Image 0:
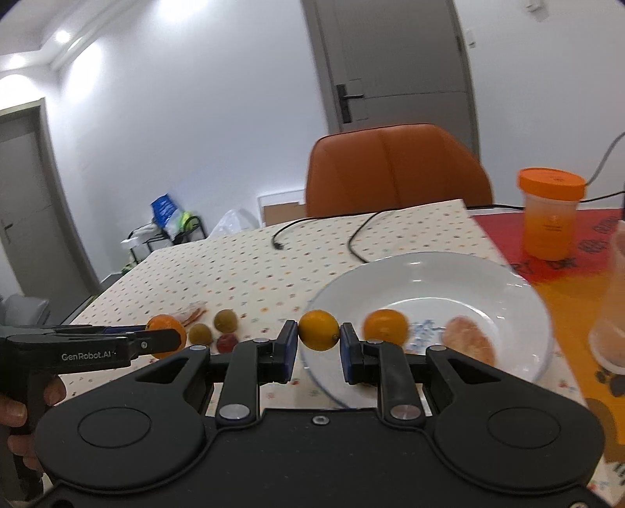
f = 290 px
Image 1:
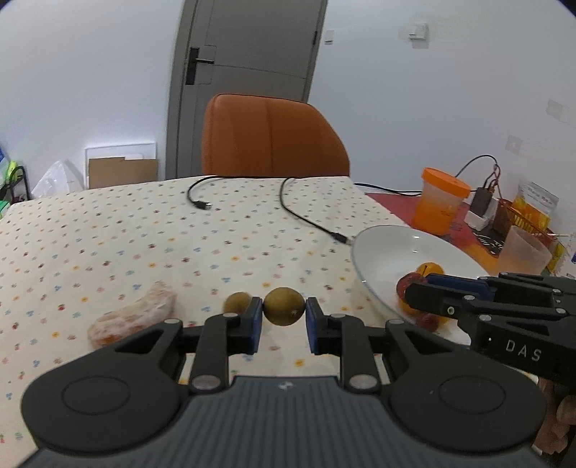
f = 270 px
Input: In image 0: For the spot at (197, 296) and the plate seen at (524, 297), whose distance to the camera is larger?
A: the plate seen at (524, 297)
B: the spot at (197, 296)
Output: B: the spot at (197, 296)
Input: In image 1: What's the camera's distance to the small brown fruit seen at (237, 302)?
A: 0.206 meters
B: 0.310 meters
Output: A: 0.206 meters
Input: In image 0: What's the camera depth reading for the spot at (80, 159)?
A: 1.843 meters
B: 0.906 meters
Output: A: 1.843 meters
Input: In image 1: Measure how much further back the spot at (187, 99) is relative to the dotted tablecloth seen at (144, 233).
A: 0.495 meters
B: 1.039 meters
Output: B: 1.039 meters
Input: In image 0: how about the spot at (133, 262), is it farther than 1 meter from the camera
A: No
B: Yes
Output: B: Yes
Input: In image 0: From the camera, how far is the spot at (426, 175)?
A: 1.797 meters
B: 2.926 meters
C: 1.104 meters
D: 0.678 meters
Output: D: 0.678 meters
